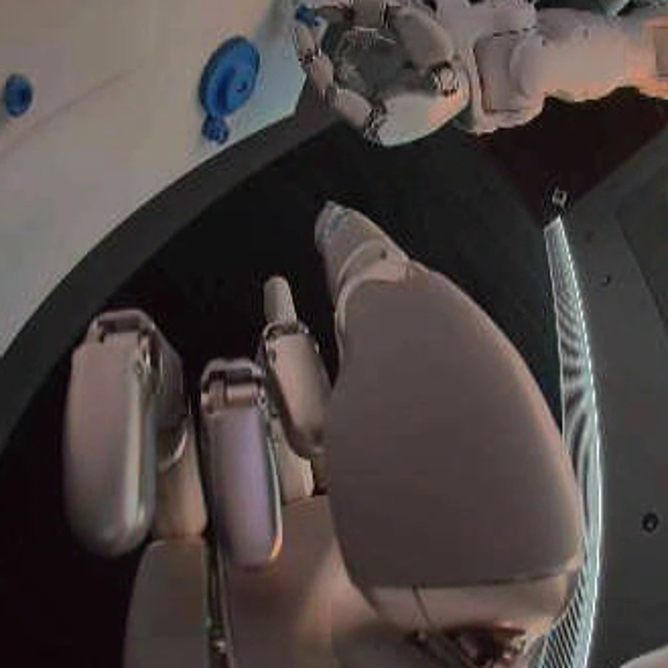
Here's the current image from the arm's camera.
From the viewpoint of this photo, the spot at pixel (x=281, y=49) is 22 cm away.
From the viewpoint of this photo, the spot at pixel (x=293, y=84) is 28 cm away.
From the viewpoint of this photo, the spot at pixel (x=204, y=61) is 16 cm away.
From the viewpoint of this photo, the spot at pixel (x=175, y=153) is 20 cm away.
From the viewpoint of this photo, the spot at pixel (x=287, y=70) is 25 cm away.
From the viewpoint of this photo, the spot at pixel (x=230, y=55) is 16 cm away.
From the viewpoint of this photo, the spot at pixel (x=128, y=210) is 19 cm away.
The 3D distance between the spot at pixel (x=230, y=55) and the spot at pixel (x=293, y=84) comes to 14 cm.
